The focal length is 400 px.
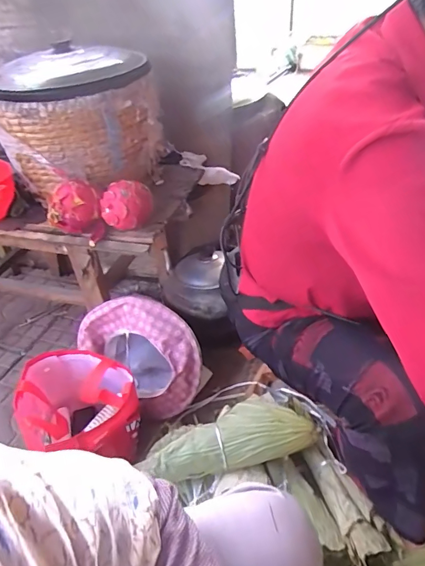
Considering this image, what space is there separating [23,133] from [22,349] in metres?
0.660

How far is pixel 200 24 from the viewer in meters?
1.054

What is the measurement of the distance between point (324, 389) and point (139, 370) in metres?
0.550

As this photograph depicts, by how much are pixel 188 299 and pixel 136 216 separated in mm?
338

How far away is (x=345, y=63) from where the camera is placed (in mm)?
483

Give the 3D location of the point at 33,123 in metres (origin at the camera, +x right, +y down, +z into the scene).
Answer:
(-0.328, -0.293, 0.748)

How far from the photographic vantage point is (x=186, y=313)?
1.048m

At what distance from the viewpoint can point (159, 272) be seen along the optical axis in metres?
1.361

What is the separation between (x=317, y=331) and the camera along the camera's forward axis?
613 millimetres

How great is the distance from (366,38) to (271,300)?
0.403m

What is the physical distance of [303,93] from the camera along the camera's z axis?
53.0 cm

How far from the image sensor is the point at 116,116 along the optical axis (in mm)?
776

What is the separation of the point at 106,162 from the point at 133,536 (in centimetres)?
72.1

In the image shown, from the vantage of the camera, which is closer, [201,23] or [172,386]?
[172,386]

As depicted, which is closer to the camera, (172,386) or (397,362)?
(397,362)

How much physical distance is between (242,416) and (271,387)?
231mm

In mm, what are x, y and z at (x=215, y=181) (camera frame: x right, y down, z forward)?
(7, -269, 1070)

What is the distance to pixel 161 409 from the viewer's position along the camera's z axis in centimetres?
91.5

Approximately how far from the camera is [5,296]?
1.336 metres

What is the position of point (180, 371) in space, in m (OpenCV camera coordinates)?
(-0.068, 0.187, 0.867)

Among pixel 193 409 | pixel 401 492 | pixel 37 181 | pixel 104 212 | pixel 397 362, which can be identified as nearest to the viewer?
pixel 397 362

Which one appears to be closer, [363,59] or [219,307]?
[363,59]

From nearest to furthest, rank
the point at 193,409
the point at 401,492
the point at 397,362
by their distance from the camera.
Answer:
the point at 397,362 < the point at 401,492 < the point at 193,409
